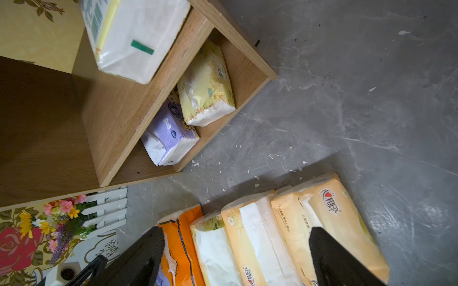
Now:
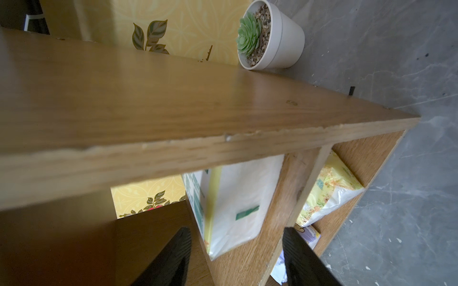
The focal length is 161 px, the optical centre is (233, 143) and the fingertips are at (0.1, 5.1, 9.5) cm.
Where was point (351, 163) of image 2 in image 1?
[235, 83]
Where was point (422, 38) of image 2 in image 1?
[298, 27]
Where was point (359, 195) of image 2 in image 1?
[231, 114]
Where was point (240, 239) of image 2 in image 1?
[131, 72]
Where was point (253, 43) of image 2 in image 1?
out of view
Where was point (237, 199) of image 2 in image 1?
[137, 22]
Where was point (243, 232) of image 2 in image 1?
[135, 66]
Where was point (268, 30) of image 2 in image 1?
out of view
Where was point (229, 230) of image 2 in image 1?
[123, 50]
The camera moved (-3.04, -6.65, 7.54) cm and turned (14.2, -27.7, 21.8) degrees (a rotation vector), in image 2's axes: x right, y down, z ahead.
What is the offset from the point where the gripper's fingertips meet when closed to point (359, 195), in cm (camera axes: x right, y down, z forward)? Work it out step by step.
Same point in image 1: (231, 114)
Lens distortion: small, but non-square pixels can throw off triangulation
Depth by eye: about 21.4 cm
Right of the camera: about 16.7 cm
Down from the camera: about 6.4 cm
Offset = (right, down, depth) - fingertips = (16.7, 6.4, 21.4) - (0.1, 5.1, 9.5) = (16.6, 1.3, 11.9) cm
Would the fingertips close on that exact spot? no
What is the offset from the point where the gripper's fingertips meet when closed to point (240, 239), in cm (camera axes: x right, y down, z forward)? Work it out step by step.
Same point in image 1: (131, 72)
Lens distortion: small, but non-square pixels can throw off triangulation
Depth by eye: about 12.9 cm
Right of the camera: about 0.5 cm
Down from the camera: about 7.2 cm
Offset = (right, down, depth) - fingertips = (0.5, 7.2, 12.9) - (0.1, 5.1, 9.5) = (0.4, 2.1, 3.4) cm
Would the fingertips close on that exact spot? no
